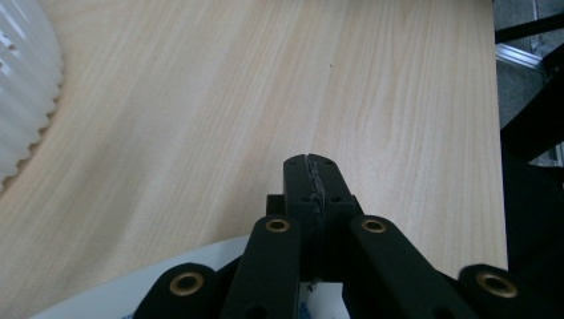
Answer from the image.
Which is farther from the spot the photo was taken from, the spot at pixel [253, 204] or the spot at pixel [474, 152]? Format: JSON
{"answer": "spot at pixel [474, 152]"}

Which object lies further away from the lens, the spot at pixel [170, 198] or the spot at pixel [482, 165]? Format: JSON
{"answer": "spot at pixel [482, 165]"}

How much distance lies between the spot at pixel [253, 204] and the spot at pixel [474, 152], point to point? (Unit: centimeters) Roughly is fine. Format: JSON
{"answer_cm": 13}

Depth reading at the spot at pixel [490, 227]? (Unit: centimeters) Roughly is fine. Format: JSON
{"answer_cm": 14}

